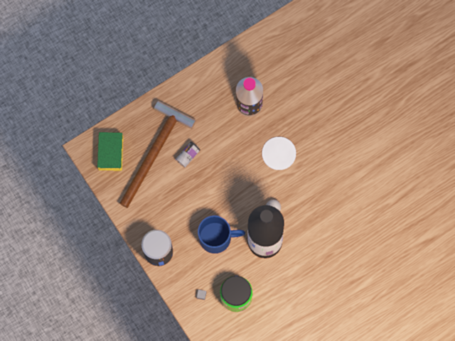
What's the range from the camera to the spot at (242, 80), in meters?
Its depth is about 4.1 m.

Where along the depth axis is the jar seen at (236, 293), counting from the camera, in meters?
About 4.0 m.

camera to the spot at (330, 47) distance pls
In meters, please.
Somewhere near 4.3 m.

